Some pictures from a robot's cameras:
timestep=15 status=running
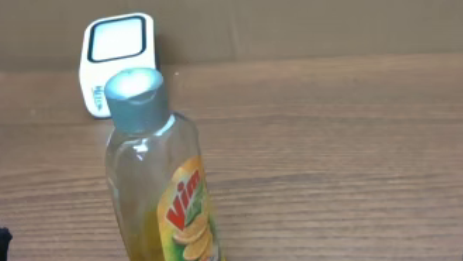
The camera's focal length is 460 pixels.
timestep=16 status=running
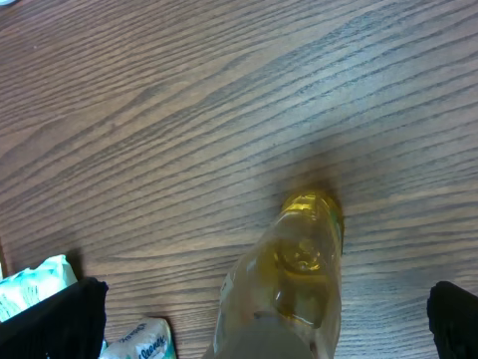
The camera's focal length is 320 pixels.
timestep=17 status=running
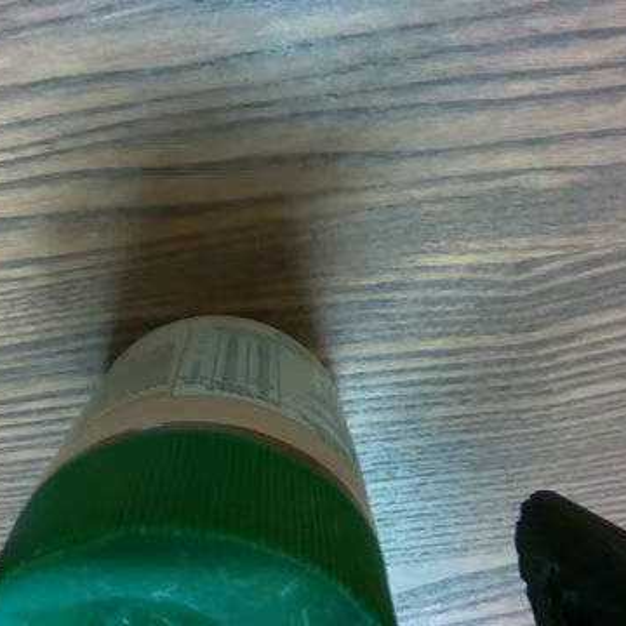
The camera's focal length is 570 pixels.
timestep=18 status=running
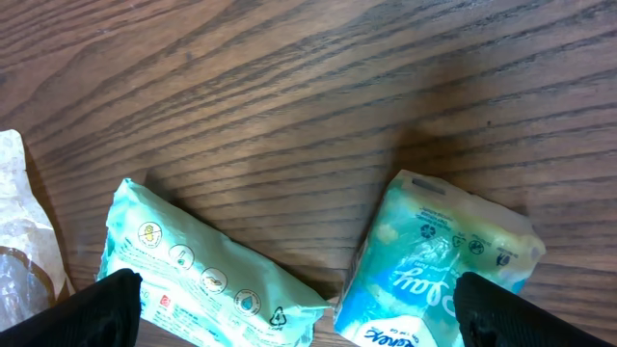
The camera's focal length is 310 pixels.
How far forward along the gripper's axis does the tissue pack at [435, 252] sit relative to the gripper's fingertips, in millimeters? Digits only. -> 13
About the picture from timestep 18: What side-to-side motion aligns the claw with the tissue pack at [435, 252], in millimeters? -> 44 to the right
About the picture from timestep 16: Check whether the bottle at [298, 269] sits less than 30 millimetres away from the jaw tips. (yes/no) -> Yes
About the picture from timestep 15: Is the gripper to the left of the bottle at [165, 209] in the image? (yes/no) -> No
